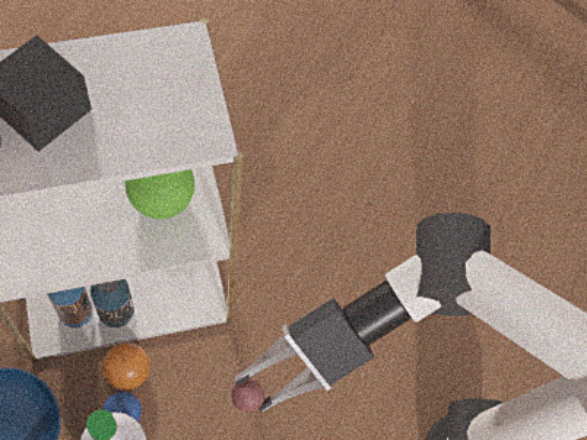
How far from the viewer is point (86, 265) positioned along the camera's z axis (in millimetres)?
992

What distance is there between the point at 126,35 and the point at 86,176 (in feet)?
0.54

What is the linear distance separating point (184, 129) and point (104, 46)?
0.418 ft

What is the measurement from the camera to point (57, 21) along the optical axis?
4.744 feet

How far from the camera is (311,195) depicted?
134.1 centimetres

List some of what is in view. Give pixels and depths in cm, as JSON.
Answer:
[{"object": "ball", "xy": [247, 395], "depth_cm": 97.6}, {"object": "box", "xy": [37, 92], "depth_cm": 74.4}]

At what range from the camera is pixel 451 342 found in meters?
1.25

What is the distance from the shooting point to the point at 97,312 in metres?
1.18

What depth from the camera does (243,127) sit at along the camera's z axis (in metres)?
1.39

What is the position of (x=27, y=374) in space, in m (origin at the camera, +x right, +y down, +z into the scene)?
(-0.365, 0.212, 1.136)

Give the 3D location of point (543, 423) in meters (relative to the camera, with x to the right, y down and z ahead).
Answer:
(0.269, 0.219, 0.908)

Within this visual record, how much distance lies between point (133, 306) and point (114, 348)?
82 millimetres

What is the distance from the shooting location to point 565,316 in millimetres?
843

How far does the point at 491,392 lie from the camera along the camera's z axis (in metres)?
1.23

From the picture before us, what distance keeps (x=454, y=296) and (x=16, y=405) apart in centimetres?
63.0
